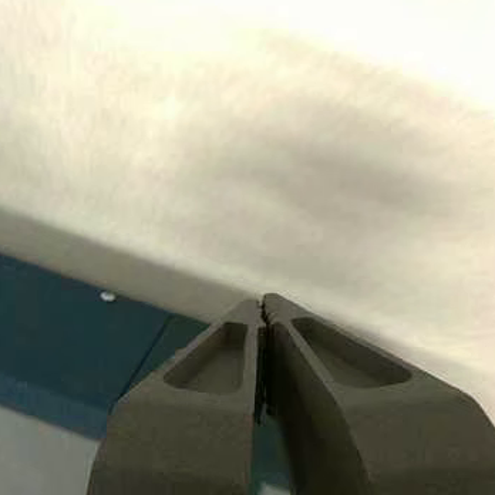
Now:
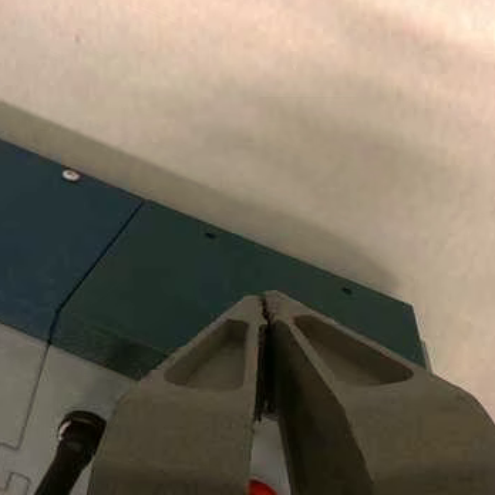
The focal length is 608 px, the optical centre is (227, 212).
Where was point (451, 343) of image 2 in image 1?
out of view
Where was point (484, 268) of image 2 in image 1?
out of view
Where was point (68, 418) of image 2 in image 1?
out of view
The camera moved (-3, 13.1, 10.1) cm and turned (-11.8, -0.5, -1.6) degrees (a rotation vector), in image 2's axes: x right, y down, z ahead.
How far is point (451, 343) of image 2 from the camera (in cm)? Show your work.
In image 1: out of view, so can't triangulate
Depth by eye ≈ 22.3 cm
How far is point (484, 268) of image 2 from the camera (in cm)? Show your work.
In image 1: out of view, so can't triangulate
Depth by eye ≈ 21.1 cm
